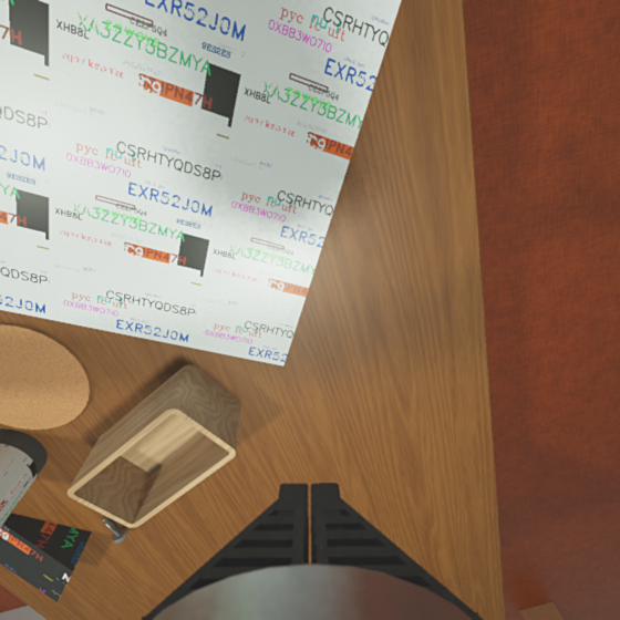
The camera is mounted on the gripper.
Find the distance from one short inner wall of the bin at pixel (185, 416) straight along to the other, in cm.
10.9
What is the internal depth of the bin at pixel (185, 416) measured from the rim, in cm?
4.7
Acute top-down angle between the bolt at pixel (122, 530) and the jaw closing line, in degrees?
75
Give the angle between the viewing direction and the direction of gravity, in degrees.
26
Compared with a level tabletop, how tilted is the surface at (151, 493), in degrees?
89
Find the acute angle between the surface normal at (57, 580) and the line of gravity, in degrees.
19
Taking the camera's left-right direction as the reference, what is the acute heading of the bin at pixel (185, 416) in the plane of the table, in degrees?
40
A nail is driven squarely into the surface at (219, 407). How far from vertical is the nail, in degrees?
90
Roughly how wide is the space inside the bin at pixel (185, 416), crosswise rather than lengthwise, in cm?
5.3
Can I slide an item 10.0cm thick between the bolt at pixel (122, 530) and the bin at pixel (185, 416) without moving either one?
no
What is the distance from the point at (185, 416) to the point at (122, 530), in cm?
21.1
